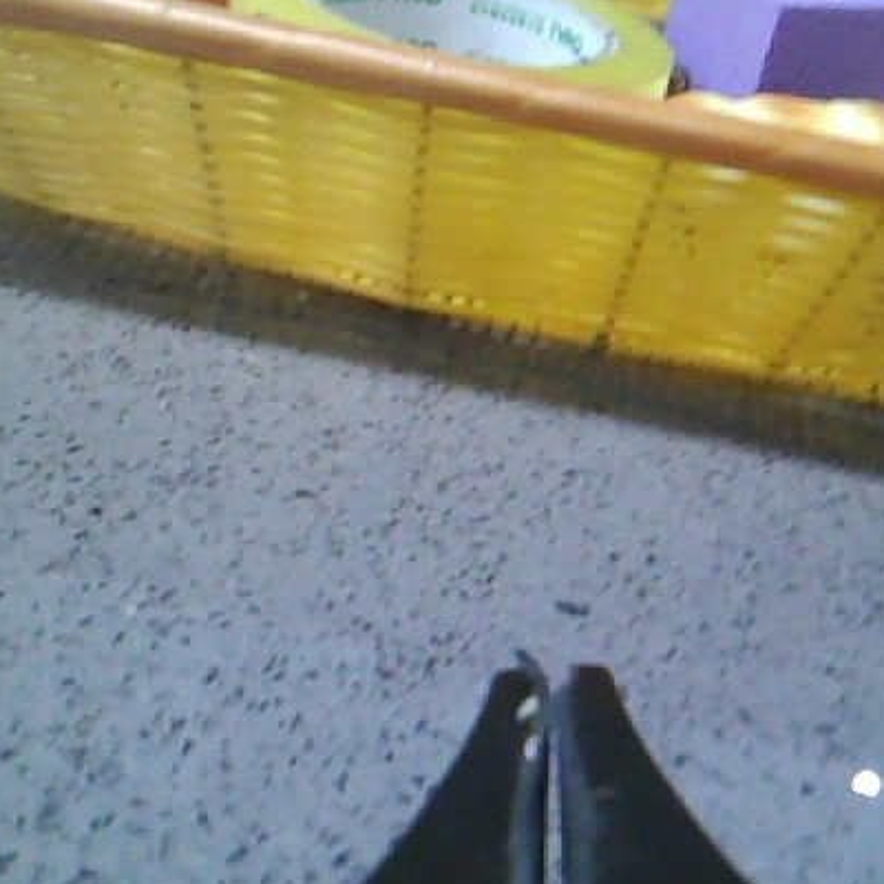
Input: How far do you have to raise or lower the gripper, in its own frame, to point straight at the tape at (456, 12) (cm)? Answer in JSON. Positive means up.
Output: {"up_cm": 8}
Input: Is the purple block at (796, 20) left or right of the gripper, and by how much (cm)? Answer in JSON. Count right as positive.
Output: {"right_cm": 8}
Input: Please estimate how far the tape at (456, 12) lies ahead of the gripper tips along its pointing axis. Answer in cm. Answer in JSON.
Output: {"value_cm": 24}
Input: I need the approach-axis distance from the fingertips to the purple block at (796, 20). Answer in cm. Answer in JSON.
Output: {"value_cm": 26}
Input: how much up/down does the arm need to go, in the end effector's frame, to face the purple block at (796, 20) straight on
Answer in cm. Answer in JSON. Use signs: + is up.
Output: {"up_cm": 8}
